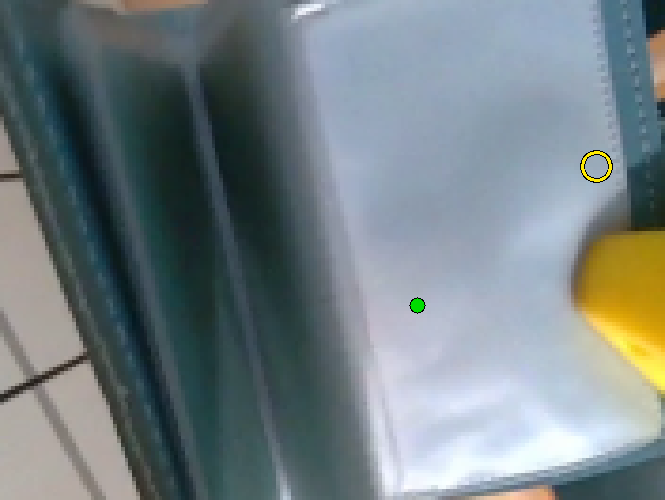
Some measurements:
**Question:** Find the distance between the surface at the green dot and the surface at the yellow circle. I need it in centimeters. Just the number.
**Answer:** 4.2

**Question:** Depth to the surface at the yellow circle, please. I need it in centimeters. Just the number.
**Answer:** 15.5

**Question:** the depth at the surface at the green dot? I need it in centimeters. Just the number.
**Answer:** 15.3

